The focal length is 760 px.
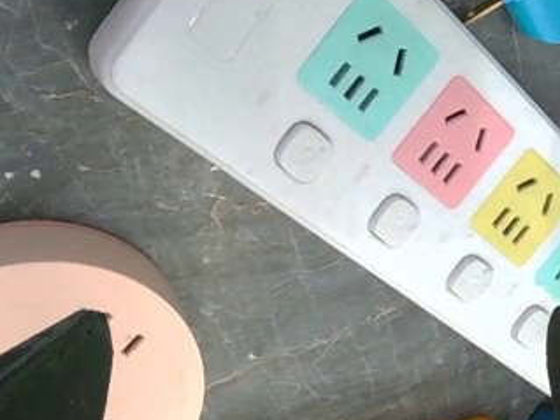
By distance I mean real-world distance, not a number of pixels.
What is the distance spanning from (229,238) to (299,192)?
4.3 centimetres

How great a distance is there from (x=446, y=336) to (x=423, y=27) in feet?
0.47

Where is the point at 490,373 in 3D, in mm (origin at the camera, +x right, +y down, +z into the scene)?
(95, 73, 333)

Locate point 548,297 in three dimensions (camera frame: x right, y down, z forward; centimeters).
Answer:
(10.3, 3.4, 28.3)

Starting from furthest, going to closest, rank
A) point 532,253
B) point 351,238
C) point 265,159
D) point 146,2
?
point 532,253
point 351,238
point 265,159
point 146,2

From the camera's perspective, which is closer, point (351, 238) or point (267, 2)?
point (267, 2)

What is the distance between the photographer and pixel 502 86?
0.24 meters

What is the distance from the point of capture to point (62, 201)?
23.7cm

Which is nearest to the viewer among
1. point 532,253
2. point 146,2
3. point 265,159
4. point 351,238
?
point 146,2

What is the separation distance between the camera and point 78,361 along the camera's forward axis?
0.431 ft

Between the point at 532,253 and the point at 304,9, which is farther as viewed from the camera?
the point at 532,253

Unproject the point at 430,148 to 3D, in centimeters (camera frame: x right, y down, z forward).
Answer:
(4.8, -1.9, 23.9)

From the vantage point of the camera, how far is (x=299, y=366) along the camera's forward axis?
29.3cm

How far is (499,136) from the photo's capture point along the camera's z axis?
0.25m

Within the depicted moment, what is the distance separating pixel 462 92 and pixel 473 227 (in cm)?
4.9

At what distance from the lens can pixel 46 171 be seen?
23.2 cm

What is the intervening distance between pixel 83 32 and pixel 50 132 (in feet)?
0.10

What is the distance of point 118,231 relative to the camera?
9.74 inches

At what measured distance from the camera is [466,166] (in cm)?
24.7

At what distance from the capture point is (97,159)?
236 millimetres

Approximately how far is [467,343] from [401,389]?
0.04 metres

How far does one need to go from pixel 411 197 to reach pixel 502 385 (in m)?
0.14

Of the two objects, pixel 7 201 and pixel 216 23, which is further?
pixel 7 201
